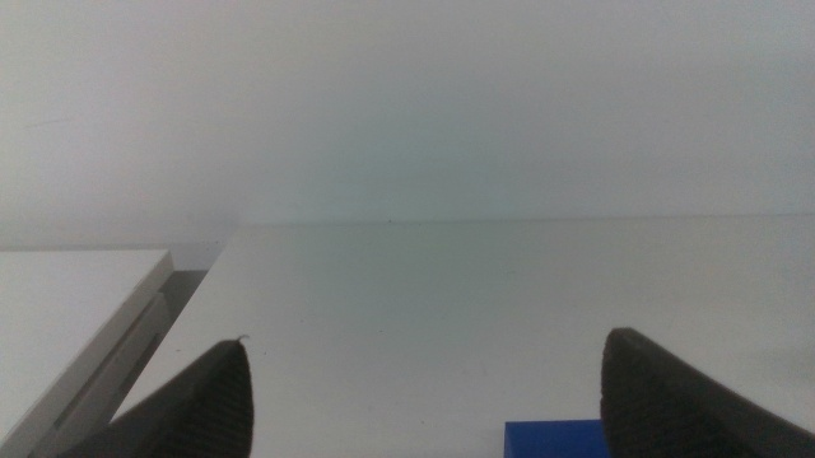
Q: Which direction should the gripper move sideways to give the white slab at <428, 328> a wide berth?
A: left
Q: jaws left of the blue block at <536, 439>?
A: yes
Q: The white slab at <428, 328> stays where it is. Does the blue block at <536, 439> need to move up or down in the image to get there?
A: up
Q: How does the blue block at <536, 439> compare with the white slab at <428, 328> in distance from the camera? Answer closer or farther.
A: closer
